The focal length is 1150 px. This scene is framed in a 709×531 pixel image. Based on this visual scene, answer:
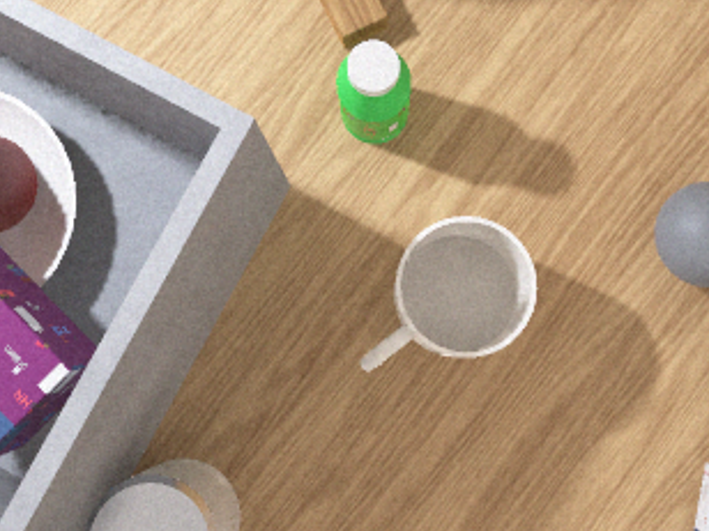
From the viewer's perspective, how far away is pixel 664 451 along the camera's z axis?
748 millimetres

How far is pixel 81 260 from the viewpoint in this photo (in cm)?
76.4

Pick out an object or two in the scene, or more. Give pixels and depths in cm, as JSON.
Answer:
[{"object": "mug", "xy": [461, 290], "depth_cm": 75.5}]

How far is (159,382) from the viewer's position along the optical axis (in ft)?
2.22

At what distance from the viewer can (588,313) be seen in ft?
2.48

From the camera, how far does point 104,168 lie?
0.77m
